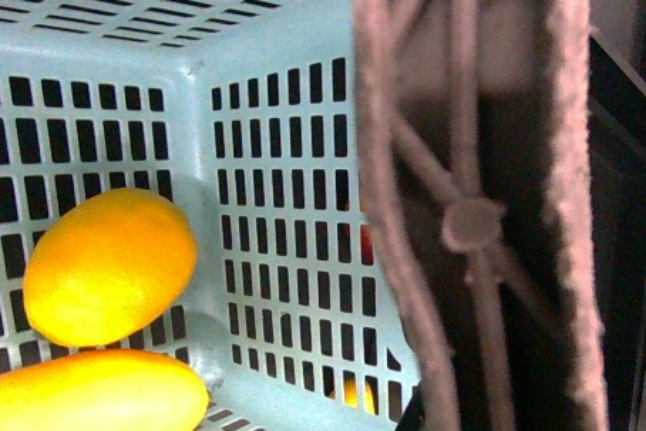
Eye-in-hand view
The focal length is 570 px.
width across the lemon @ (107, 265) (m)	0.084
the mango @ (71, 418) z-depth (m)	0.249
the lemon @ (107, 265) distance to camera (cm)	25.2
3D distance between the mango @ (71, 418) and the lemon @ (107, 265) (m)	0.069
